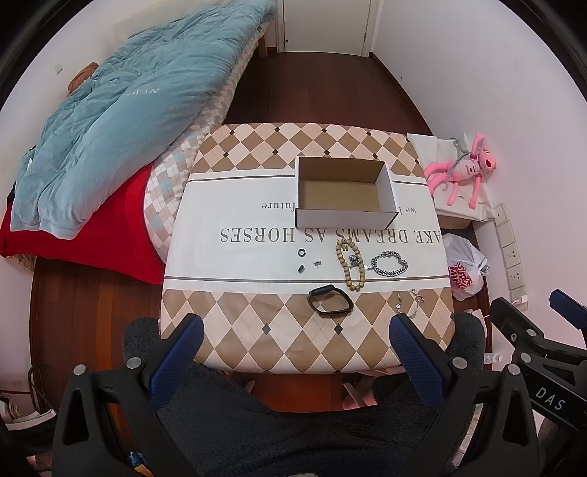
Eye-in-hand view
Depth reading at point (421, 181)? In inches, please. about 18.6 in
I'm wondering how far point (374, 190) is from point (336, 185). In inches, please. about 3.3 in
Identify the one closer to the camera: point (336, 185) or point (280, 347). point (280, 347)
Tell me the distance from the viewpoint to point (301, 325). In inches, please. about 14.3 in
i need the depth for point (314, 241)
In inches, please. about 16.4 in
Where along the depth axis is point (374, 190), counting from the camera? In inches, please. about 17.9 in
